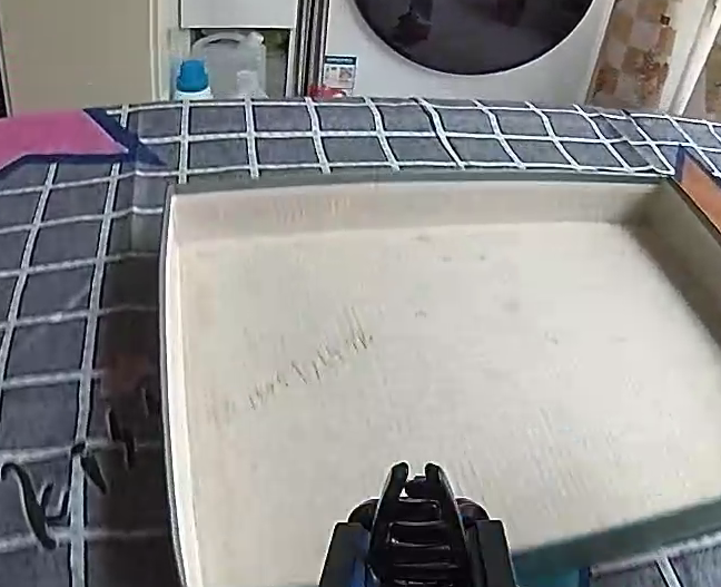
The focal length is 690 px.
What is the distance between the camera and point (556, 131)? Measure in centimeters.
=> approximately 49.0 cm
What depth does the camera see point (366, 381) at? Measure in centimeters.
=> approximately 29.0 cm
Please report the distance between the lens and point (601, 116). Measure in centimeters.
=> approximately 51.8 cm
